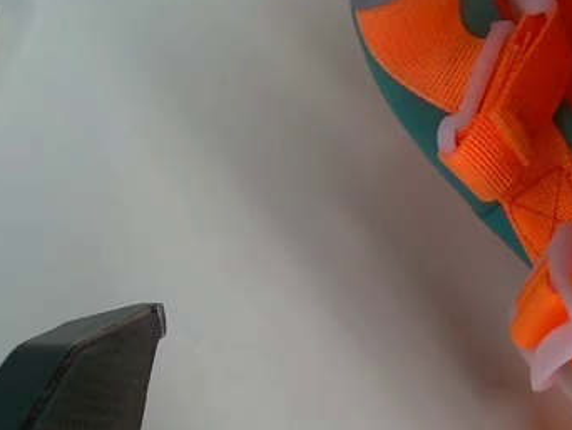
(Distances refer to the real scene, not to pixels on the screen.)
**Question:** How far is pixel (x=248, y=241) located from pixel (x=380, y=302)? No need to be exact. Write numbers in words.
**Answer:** Forty-seven millimetres

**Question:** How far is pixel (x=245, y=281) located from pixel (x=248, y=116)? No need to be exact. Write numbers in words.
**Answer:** Seventy millimetres

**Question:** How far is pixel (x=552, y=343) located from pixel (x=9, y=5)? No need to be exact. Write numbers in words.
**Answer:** Two hundred seventy-two millimetres

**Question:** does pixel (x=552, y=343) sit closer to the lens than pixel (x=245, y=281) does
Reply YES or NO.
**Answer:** YES

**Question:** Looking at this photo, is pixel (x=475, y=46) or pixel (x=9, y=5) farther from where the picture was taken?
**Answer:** Pixel (x=9, y=5)

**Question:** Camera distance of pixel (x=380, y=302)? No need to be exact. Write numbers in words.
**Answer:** One hundred eighty-nine millimetres

